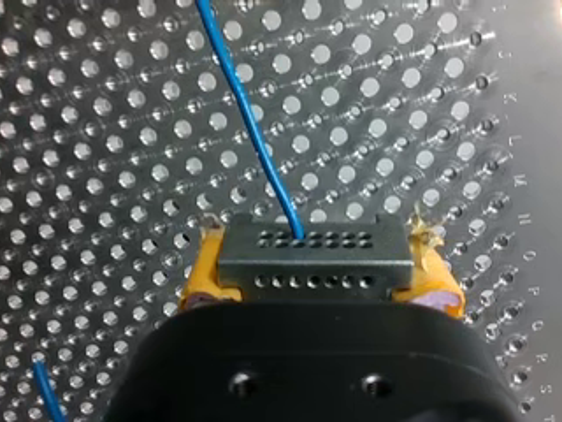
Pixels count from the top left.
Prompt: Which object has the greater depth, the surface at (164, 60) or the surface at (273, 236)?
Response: surface at (164, 60)

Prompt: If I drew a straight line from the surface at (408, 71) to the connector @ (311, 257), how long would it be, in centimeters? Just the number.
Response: 16.3

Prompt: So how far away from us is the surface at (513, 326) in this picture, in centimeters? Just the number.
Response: 27.7

